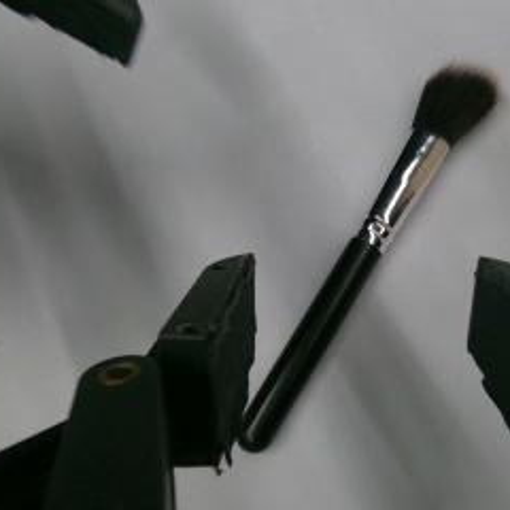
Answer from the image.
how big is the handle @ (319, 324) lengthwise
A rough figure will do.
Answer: Somewhere around 75 millimetres.
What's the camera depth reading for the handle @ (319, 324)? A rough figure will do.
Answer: Somewhere near 148 millimetres.
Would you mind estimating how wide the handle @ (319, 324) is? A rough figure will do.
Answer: 11 millimetres or so.
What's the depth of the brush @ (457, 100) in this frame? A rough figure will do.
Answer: 165 millimetres.
